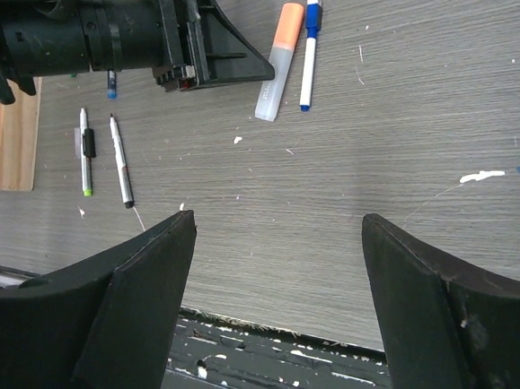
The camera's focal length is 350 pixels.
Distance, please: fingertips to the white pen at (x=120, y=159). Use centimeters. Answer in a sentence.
The straight-line distance between the gripper tips and the white pen at (x=120, y=159) is 37.7 centimeters.

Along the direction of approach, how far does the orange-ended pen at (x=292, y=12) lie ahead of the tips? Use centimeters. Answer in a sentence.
The forward distance from the fingertips along the gripper's axis to the orange-ended pen at (x=292, y=12) is 26.2 centimeters.

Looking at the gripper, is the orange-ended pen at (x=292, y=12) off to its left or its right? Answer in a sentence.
To grasp the orange-ended pen at (x=292, y=12), the jaws have to slide right.

